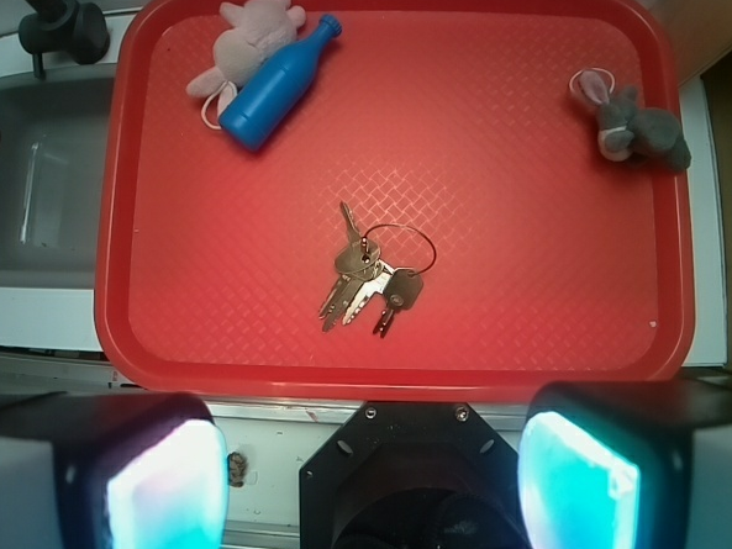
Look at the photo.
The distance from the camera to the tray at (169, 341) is 29.3 cm.
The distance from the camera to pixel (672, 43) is 29.8 cm.
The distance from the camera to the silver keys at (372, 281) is 29.2 cm.
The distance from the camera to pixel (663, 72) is 29.1 cm.
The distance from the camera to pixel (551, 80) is 30.5 cm.
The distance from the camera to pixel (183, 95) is 31.1 cm.
